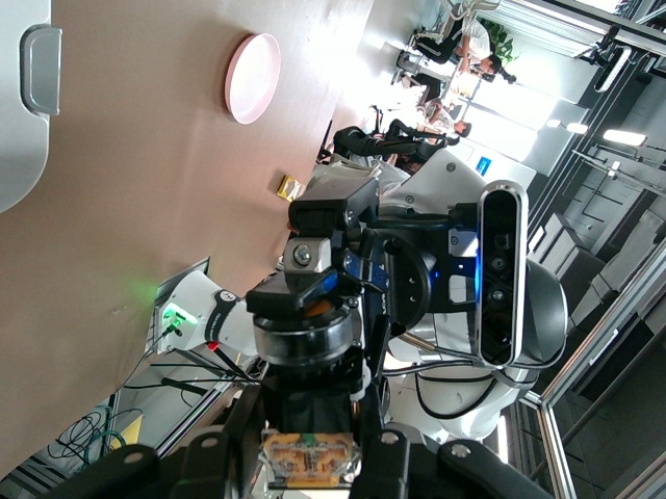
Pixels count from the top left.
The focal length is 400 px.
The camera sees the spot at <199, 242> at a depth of 38.5 in.
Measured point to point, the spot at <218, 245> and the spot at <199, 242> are 4.3 in apart.
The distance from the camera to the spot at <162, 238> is 32.6 in.
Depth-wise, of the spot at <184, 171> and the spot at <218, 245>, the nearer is the spot at <184, 171>.
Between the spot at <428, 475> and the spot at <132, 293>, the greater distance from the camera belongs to the spot at <132, 293>.
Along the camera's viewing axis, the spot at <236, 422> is 5.1 in out.
